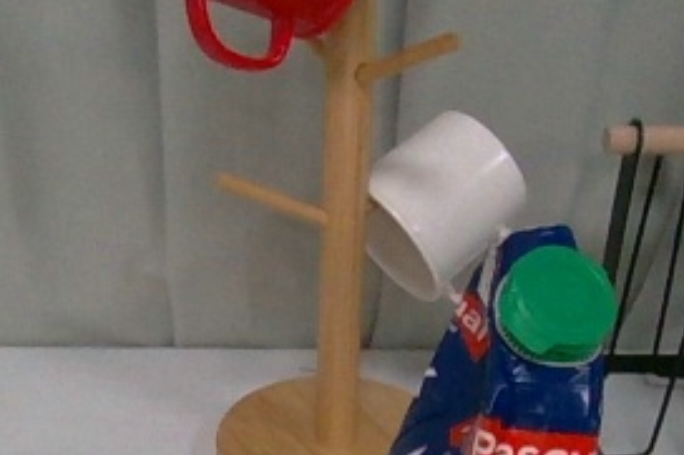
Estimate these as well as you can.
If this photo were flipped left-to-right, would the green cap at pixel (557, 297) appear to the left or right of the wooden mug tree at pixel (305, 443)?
Left
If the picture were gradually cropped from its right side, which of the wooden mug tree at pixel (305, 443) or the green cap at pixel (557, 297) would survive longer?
The wooden mug tree
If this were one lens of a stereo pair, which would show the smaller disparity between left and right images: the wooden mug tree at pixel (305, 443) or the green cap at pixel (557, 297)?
The wooden mug tree
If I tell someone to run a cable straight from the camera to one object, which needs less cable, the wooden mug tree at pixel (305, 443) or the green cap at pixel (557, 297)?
The green cap
